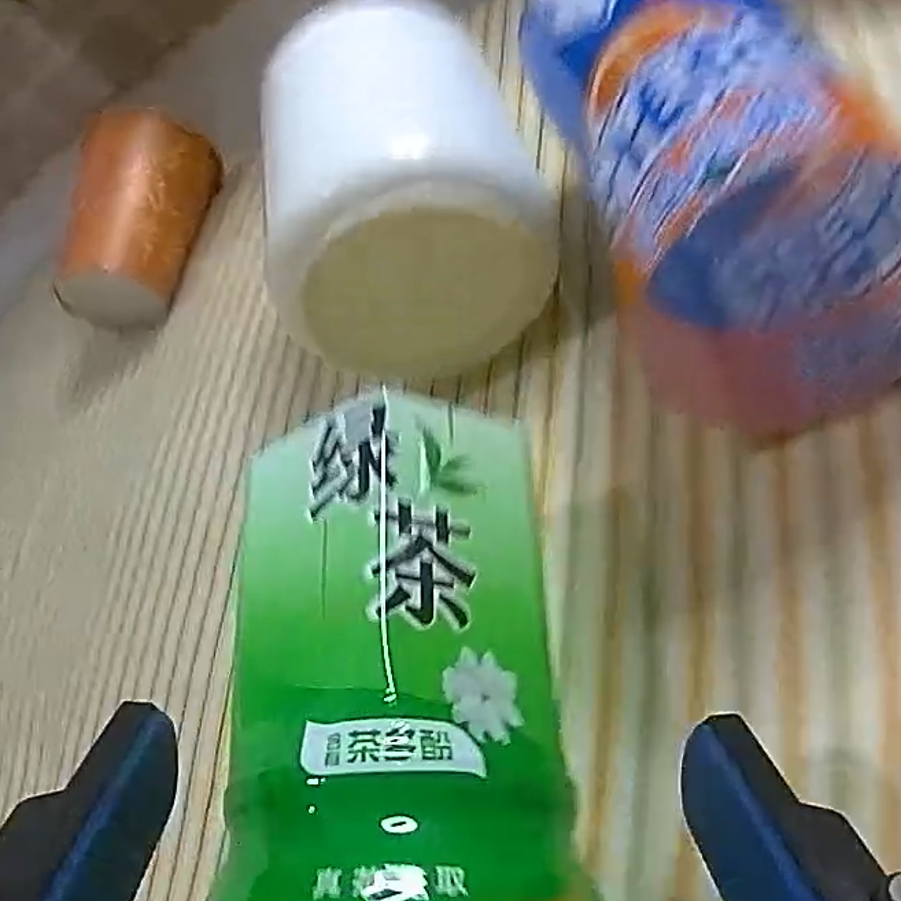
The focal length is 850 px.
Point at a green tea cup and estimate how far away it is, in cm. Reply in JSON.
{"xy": [398, 745], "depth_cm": 11.1}
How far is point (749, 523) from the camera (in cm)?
15.6
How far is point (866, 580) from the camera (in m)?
0.136
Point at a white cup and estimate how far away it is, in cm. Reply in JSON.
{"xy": [405, 196], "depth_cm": 17.0}
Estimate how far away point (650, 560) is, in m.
0.166
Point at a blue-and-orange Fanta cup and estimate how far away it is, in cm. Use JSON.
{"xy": [770, 196], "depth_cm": 11.3}
